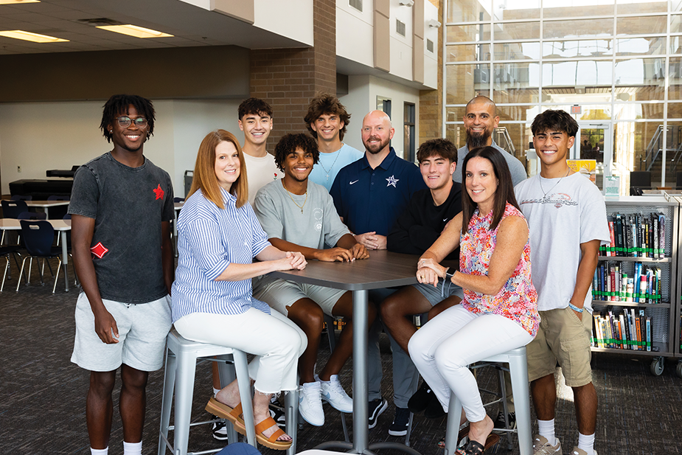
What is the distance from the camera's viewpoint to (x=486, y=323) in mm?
2531

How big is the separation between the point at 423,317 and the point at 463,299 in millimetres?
1017

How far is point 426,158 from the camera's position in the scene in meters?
3.11

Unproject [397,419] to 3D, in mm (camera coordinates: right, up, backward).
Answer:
(306, -1036, -3381)

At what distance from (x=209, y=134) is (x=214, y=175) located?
19 centimetres

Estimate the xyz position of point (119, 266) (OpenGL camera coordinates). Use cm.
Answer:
(-92, -16, -261)

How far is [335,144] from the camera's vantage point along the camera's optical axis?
13.4 feet

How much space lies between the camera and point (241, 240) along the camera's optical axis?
9.07 feet

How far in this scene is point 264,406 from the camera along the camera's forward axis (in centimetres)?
276

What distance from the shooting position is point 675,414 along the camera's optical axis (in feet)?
11.9

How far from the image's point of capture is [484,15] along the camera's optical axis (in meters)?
15.4

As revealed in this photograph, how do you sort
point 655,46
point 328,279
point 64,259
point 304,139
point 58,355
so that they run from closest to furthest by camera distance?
point 328,279 → point 304,139 → point 58,355 → point 64,259 → point 655,46

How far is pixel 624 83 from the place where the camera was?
46.6 feet

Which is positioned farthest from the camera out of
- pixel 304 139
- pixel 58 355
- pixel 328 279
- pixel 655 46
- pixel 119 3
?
pixel 655 46

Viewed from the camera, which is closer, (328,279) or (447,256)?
(328,279)

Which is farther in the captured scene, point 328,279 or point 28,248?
point 28,248

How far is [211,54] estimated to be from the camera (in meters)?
10.0

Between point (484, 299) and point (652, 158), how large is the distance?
13280 millimetres

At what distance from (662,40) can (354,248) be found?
45.0 feet

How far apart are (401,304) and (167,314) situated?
3.69ft

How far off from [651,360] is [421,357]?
2791mm

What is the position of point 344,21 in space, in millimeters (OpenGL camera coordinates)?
(60, 3295, -10043)

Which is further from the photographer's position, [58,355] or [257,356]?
[58,355]
